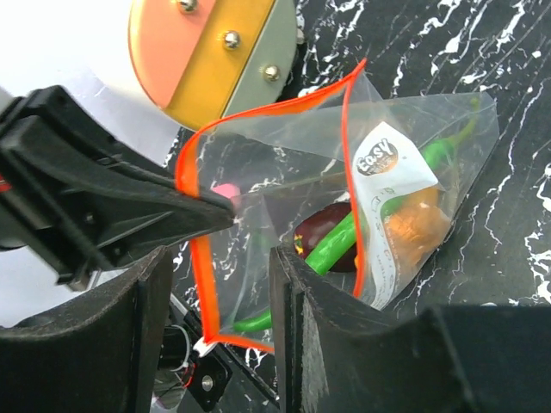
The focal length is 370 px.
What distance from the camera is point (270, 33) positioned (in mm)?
480

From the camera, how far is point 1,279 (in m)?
0.614

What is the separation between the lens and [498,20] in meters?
0.403

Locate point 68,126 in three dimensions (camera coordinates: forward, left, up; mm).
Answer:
(181, 106, 41)

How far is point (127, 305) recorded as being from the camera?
8.7 cm

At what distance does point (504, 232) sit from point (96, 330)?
37.1cm

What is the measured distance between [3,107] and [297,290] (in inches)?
6.86

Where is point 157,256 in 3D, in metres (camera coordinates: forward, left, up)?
(0.124, 0.040, -0.017)

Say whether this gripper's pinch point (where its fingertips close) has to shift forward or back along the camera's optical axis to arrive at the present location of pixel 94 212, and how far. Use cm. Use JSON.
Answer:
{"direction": "forward", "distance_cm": 4.8}

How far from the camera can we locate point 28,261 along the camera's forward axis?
0.636 metres

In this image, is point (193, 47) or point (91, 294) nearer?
point (91, 294)

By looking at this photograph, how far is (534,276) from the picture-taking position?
1.087 feet

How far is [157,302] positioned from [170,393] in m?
0.501

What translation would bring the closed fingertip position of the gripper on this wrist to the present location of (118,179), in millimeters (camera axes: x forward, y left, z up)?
(41, 60, 33)

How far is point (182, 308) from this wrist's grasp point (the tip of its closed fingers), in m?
0.463

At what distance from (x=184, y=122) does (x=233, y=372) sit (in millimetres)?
328

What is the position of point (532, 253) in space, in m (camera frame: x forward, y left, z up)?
(0.336, -0.217, -0.040)

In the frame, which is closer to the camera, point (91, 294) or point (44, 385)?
point (44, 385)

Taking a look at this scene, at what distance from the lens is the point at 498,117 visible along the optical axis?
0.379 meters

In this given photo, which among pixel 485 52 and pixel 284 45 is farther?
pixel 284 45

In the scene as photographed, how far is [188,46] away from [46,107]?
26.5cm

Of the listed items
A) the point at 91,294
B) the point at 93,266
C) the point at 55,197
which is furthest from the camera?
the point at 93,266

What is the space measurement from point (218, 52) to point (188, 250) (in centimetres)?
30.7

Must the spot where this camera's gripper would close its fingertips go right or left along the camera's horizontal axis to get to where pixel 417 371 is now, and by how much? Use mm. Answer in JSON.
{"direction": "right", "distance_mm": 38}

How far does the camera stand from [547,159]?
34.7cm

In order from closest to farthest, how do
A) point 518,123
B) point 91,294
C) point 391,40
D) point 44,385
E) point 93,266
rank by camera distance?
1. point 44,385
2. point 91,294
3. point 93,266
4. point 518,123
5. point 391,40

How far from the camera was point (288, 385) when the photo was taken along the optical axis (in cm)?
10.6
